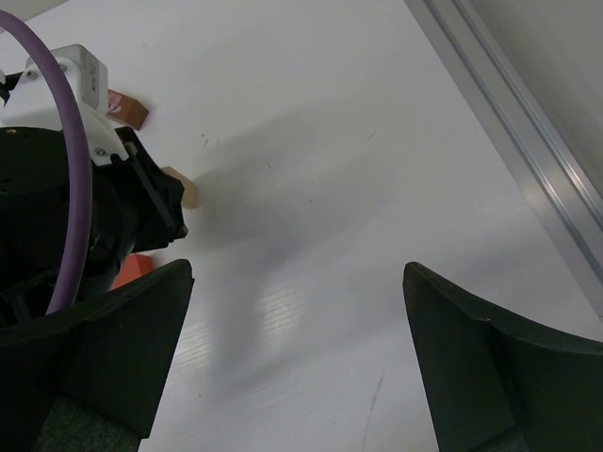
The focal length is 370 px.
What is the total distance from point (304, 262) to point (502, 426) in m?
0.330

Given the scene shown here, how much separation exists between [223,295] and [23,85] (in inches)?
10.19

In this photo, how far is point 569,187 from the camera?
1.274 ft

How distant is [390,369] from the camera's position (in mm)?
368

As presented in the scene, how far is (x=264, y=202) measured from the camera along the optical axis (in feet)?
1.376

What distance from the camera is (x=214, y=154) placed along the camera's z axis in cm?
43.9

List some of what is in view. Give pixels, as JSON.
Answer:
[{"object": "red block", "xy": [131, 270]}]

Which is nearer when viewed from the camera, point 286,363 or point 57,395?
point 57,395

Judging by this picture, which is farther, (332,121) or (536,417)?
(332,121)

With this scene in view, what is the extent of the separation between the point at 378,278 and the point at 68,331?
33.5 centimetres

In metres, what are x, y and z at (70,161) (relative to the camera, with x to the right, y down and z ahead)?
(-0.105, -0.027, 0.161)

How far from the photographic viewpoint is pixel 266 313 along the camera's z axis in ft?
1.293

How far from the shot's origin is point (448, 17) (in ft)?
1.457

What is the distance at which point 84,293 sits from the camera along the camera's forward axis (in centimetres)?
20.2

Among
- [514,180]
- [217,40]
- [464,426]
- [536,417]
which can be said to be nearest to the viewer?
[536,417]

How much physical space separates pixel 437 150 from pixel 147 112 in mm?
353

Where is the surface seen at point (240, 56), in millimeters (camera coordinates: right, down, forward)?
(-87, -210, 463)

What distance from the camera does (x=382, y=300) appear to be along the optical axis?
1.254 feet
